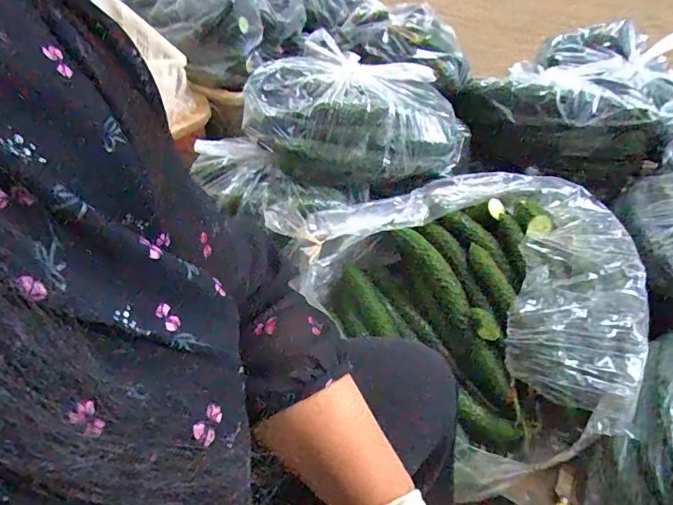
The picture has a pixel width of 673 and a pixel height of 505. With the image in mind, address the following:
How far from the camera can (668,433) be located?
51.2 cm

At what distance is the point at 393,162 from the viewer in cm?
73.3

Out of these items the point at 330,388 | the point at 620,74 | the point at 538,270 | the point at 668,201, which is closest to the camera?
the point at 330,388

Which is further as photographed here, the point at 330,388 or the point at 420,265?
the point at 420,265

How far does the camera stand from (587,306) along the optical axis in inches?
23.94

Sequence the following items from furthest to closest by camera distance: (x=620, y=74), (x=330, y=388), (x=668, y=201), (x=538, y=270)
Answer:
(x=620, y=74) → (x=668, y=201) → (x=538, y=270) → (x=330, y=388)

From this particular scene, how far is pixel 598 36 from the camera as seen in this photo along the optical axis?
1.035m

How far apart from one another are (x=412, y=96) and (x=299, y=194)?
0.785ft

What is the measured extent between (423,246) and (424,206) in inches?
2.98

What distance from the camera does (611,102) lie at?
0.786 meters

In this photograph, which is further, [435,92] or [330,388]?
[435,92]

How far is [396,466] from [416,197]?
493 mm

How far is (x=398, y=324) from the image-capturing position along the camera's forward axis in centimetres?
72.0

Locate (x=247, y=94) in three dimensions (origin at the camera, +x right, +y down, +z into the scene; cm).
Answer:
(-13.6, -24.3, 72.5)

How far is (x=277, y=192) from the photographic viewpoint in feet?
2.380

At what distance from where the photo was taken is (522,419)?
62.4cm

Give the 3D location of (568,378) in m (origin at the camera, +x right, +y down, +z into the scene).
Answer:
(0.278, 0.151, 0.565)

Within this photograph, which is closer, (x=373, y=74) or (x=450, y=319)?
(x=450, y=319)

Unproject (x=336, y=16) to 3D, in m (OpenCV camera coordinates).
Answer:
(0.001, -0.524, 1.053)

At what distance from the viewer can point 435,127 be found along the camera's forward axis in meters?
0.754

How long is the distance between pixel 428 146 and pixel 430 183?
0.060 m

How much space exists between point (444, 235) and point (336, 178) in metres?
0.190

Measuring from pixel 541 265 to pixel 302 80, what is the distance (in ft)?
1.472
